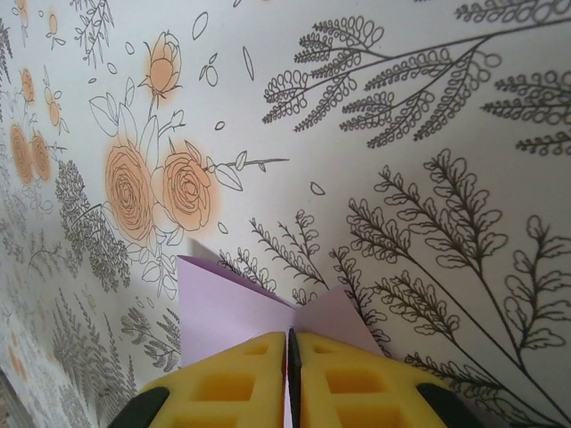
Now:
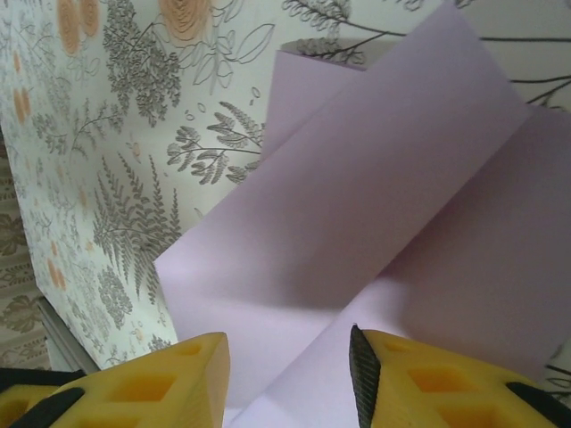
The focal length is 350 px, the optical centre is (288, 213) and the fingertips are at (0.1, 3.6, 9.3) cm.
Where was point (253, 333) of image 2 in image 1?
out of view
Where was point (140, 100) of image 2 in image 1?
[93, 262]
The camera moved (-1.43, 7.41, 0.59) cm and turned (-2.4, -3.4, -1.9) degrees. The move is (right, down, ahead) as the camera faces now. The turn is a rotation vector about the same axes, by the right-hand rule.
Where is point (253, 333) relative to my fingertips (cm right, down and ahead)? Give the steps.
Same point in image 1: out of view, so can't triangulate
Estimated depth: about 11.5 cm
Right of the camera = (x - centre x) * depth / focal length = (253 - 288) * 11.5 / 350 = -1.1 cm
Down from the camera = (y - centre y) * depth / focal length = (333 - 213) * 11.5 / 350 = 3.9 cm
From the fingertips = (right, down, depth) - fingertips = (-1.1, 3.9, 11.5) - (0.1, 3.6, 9.3) = (-1.2, 0.3, 2.2) cm
Between the fingers? no
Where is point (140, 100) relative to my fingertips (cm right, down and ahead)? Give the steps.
Same point in image 1: (93, 262)
Lens distortion: small
With the camera's turn undone = (93, 262) rotated by (2.4, 3.4, 1.9) degrees = (119, 240)
Shift in y = 240 - 100 = 140 px
Pixels from centre = 240 - 213 = 27 px
Depth = (focal length * move down - pixels from centre * move ahead) / shift = (350 * 7.41 - 27 * 0.59) / 140 = (2593.5 - 15.93) / 140 = 2577.57 / 140 = 18.4 cm
Right of the camera = (x - centre x) * depth / focal length = (140 - 288) * 18.4 / 350 = -7.8 cm
Down from the camera = (y - centre y) * depth / focal length = (100 - 213) * 18.4 / 350 = -5.9 cm
From the fingertips = (right, down, depth) - fingertips = (-7.8, -5.9, 18.4) - (0.1, 3.6, 9.3) = (-7.9, -9.5, 9.1) cm
Between the fingers? no
